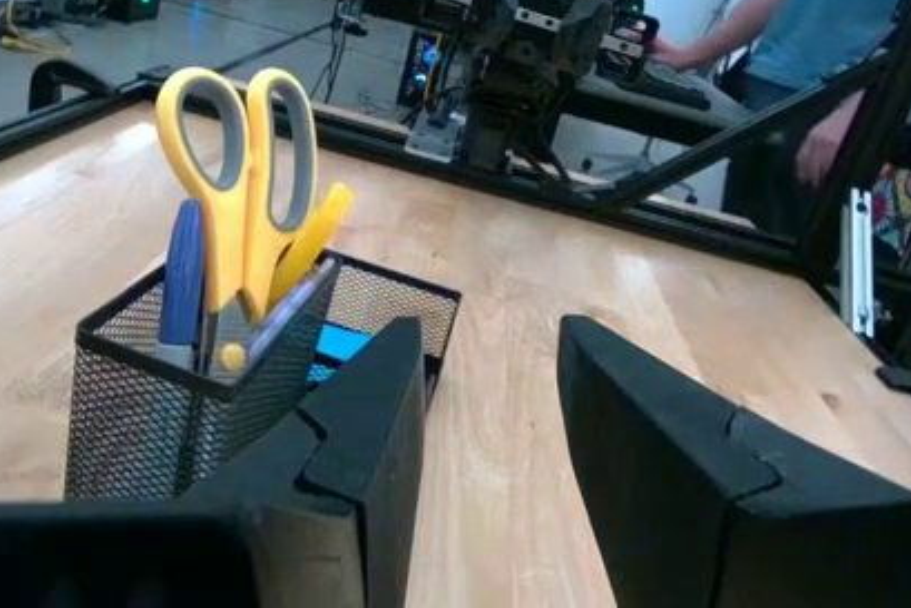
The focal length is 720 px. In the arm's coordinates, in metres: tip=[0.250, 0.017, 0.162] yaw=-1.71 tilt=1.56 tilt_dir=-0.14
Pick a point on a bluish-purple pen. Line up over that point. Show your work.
Bluish-purple pen: at (283, 315)
Spot straight below the gripper: below the image
Offset right in the image ~ -0.042 m
Offset up in the image ~ 0.152 m
Image right, in the arm's axes = (cos(yaw), sin(yaw)) = (cos(-1.71), sin(-1.71)) = (-0.139, -0.990)
Image up, in the arm's axes = (-sin(yaw), cos(yaw)) = (0.990, -0.139)
Move = offset right * image right + offset up * image up = -0.042 * (-0.139, -0.990) + 0.152 * (0.990, -0.139) = (0.156, 0.020) m
Target = tip + move = (0.250, 0.017) + (0.156, 0.020) = (0.406, 0.037) m
Length of the move = sqrt(0.156**2 + 0.020**2) = 0.157 m
Lined up before the move (within 0.02 m)? 0.157 >= 0.02, so no
